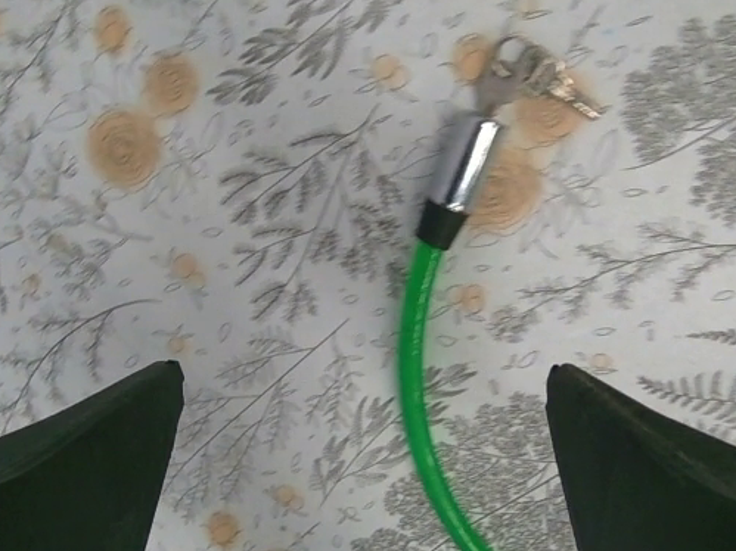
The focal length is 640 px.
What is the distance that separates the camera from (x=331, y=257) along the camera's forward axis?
0.305 meters

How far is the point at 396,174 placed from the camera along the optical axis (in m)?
0.291

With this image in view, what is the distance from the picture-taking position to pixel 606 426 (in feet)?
0.359

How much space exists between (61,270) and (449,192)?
0.696ft

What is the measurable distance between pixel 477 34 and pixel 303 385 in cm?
18.4

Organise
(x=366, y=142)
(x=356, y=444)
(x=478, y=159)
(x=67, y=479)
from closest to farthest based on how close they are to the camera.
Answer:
(x=67, y=479) < (x=478, y=159) < (x=366, y=142) < (x=356, y=444)

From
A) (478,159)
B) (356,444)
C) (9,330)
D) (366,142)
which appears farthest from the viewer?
(9,330)

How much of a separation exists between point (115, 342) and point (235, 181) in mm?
112

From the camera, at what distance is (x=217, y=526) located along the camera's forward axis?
347 mm

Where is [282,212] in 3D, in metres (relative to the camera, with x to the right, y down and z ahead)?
(-0.041, -0.030, 0.306)

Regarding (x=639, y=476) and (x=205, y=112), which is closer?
(x=639, y=476)

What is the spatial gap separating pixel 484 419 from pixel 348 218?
0.116 meters

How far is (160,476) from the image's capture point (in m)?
0.132

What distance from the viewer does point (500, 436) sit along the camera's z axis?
30.3 cm

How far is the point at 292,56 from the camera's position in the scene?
11.47 inches

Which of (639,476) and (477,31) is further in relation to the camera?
(477,31)

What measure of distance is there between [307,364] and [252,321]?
3.5cm

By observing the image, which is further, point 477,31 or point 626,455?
point 477,31

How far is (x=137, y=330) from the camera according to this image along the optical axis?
335mm

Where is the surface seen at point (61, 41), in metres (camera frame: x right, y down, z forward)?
(-0.151, -0.115, 0.314)

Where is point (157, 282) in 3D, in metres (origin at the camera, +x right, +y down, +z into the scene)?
(-0.109, 0.004, 0.327)

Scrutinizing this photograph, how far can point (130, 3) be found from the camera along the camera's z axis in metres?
0.303

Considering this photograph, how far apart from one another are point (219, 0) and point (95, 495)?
252mm
